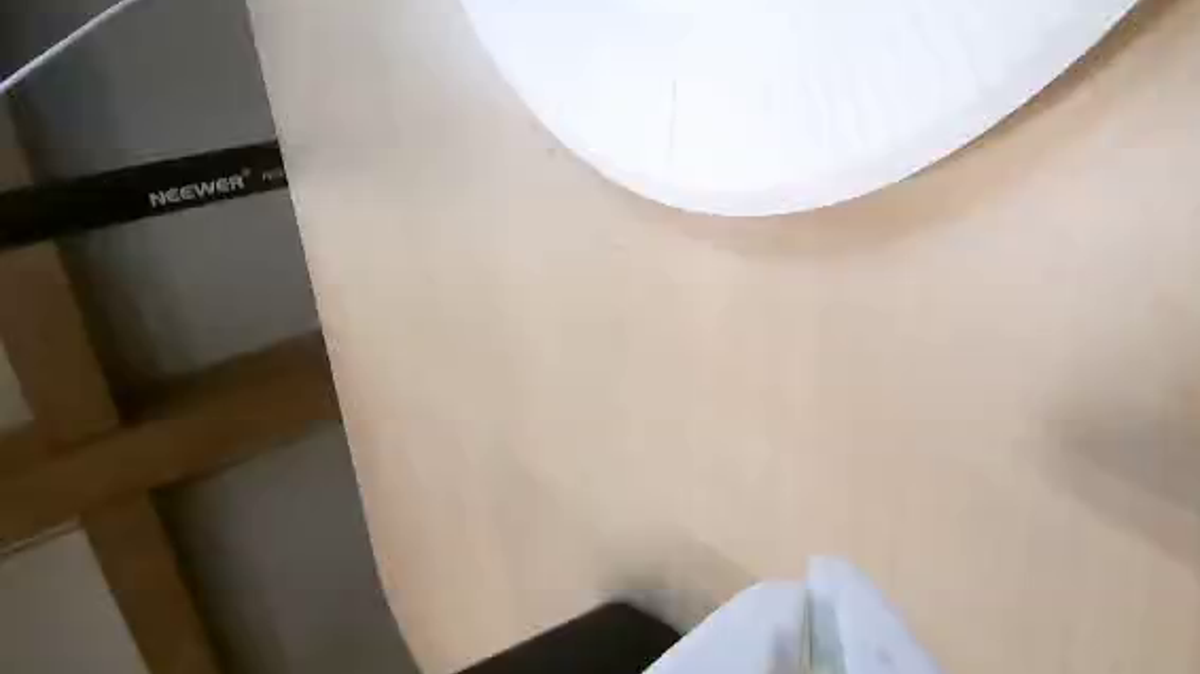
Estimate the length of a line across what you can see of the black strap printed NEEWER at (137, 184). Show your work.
Physical span ≈ 2.6 cm
Edge pixels: (133, 165), (144, 217)
Apparent span = √((144 − 133)² + (217 − 165)²) = 53 px
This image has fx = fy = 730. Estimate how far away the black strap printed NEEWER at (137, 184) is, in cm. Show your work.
Distance = focal length × physical span / apparent span = 730 × 2.6 / 53 = 35.8 cm
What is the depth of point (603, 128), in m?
0.15
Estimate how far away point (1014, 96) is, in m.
0.09
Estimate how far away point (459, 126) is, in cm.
21.2
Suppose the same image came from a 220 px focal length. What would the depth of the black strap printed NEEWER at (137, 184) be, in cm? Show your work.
Distance = focal length × physical span / apparent span = 220 × 2.6 / 53 = 10.8 cm
